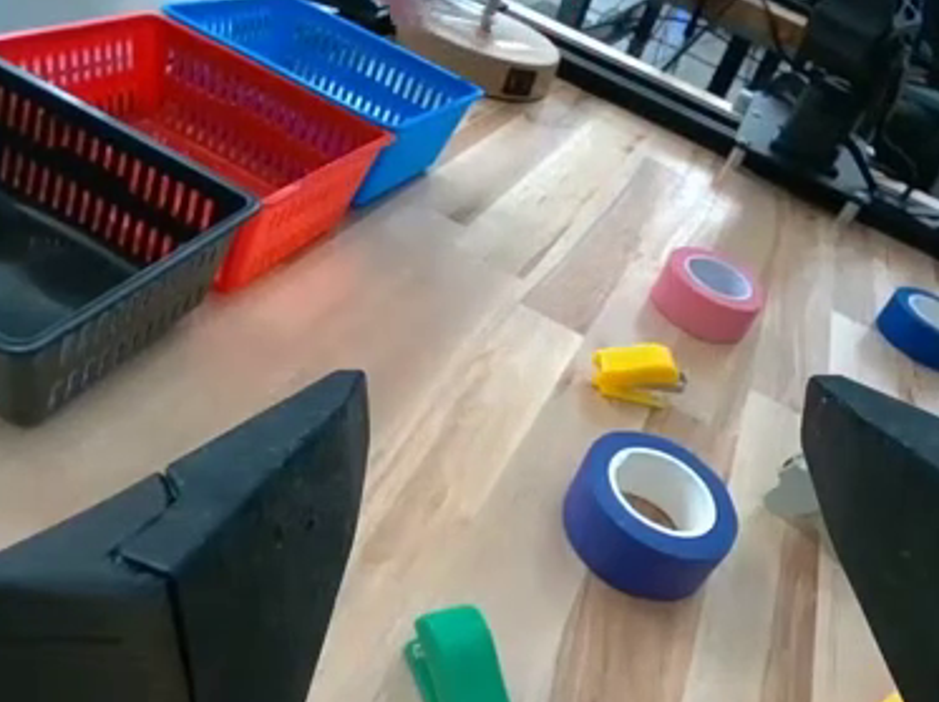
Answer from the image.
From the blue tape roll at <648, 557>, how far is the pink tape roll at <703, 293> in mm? Around 202 mm
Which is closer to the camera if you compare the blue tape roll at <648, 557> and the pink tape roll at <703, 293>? The blue tape roll
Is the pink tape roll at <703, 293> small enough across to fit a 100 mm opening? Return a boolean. True
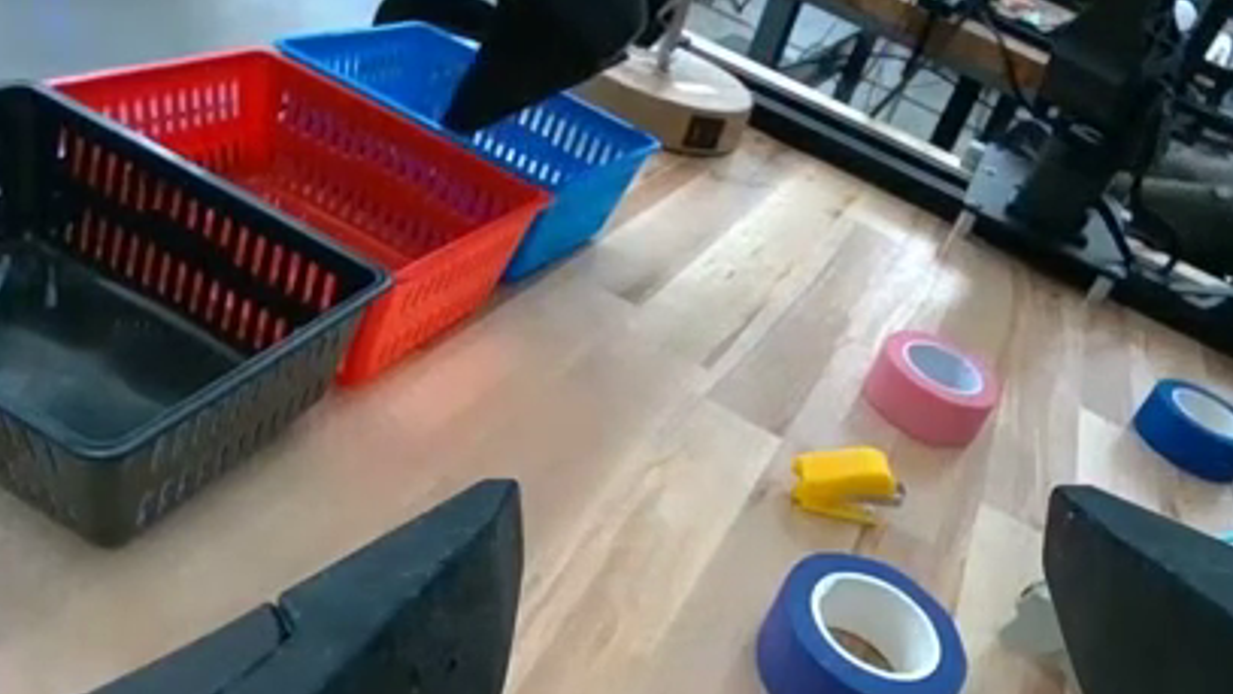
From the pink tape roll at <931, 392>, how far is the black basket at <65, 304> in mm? Around 349 mm
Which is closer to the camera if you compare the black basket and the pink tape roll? The black basket
